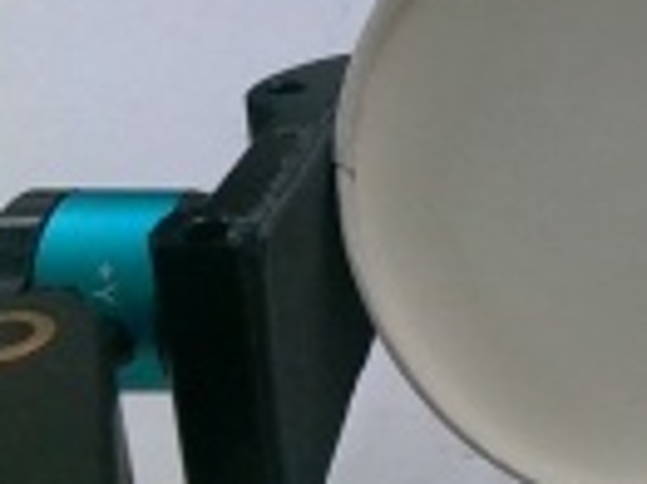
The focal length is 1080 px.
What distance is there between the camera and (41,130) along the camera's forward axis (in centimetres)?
42.2

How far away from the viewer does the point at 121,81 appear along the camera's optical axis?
442mm

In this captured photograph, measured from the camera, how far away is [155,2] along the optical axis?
488 millimetres

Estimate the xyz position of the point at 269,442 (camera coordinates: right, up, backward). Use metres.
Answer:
(-0.003, -0.014, -0.082)

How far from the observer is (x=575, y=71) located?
86 millimetres

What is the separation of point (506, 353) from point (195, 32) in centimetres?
39.7

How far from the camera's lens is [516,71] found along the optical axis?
0.286 feet

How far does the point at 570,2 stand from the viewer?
8.6 cm

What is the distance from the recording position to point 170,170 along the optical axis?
397 millimetres

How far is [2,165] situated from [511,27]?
34.2 cm

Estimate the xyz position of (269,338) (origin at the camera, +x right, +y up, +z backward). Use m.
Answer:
(-0.003, -0.007, -0.080)

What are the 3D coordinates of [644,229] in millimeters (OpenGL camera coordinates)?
(26, 1, -86)

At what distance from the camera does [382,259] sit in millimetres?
89

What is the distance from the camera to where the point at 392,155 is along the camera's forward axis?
0.089m
